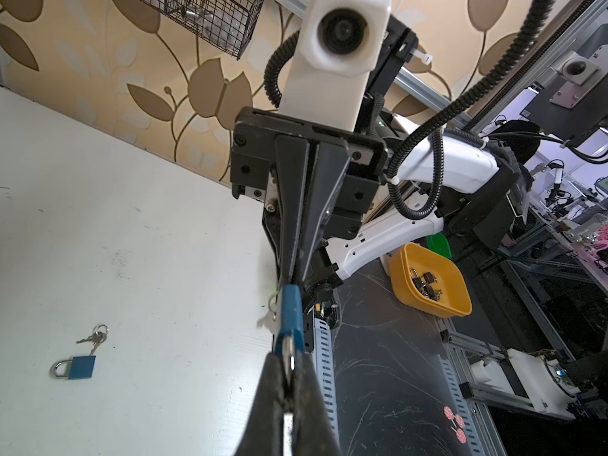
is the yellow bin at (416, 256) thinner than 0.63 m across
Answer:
Yes.
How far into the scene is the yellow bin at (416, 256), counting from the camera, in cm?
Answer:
80.3
